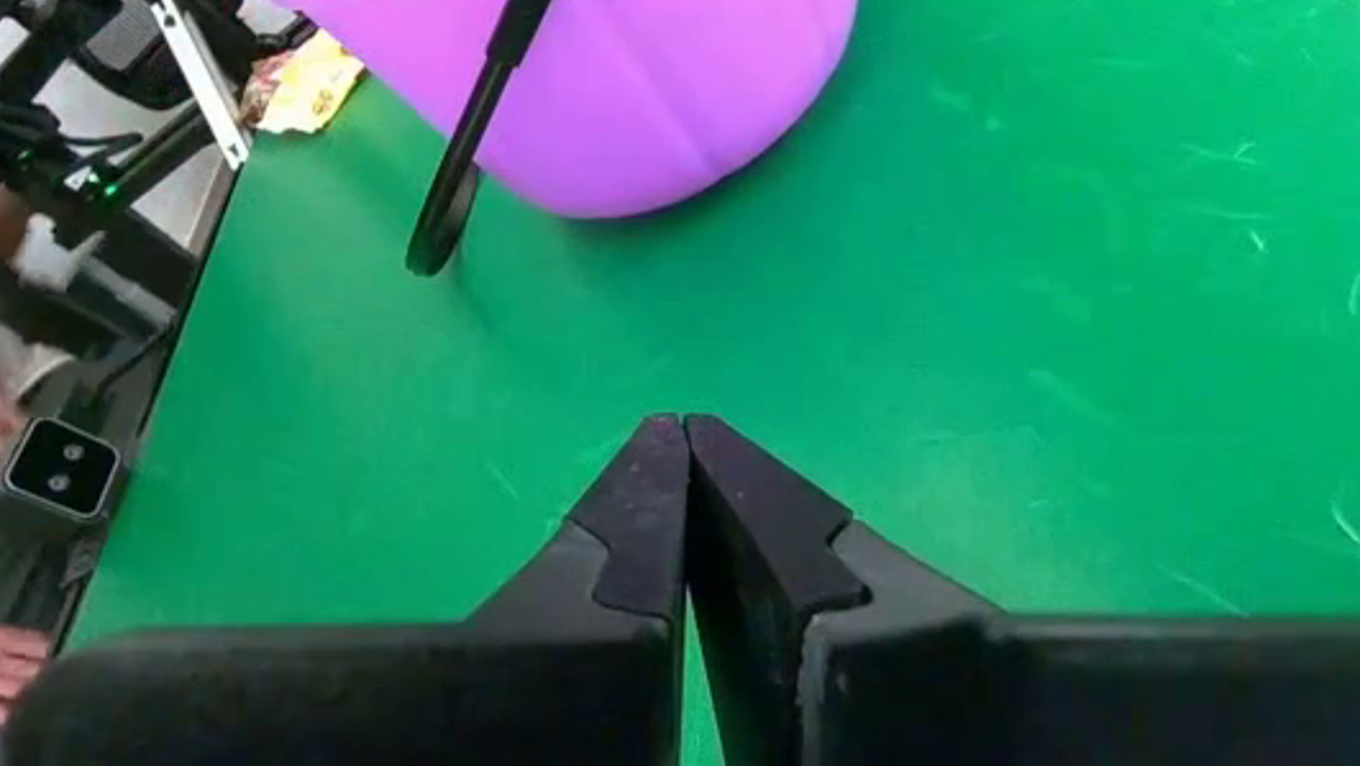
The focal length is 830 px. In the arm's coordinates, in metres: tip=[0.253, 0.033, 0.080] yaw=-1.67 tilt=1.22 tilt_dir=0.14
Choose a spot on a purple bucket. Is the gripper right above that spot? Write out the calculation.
Purple bucket: at (687, 49)
Going straight down, the gripper lands at: (927, 677)
Error right in the picture ≈ -0.005 m
Error up in the picture ≈ 0.153 m
Picture right, in the arm's axes = (cos(yaw), sin(yaw)) = (cos(-1.67), sin(-1.67)) = (-0.099, -0.995)
Picture up, in the arm's axes = (-sin(yaw), cos(yaw)) = (0.995, -0.099)
Move = error right × picture right + error up × picture up = -0.005 × (-0.099, -0.995) + 0.153 × (0.995, -0.099) = (0.153, -0.010) m
New position = tip + move = (0.253, 0.033) + (0.153, -0.010) = (0.406, 0.023) m
Distance to move = √(0.153² + (-0.010)²) = 0.153 m
Lined up (within 0.02 m)? 0.153 ≥ 0.02, so no
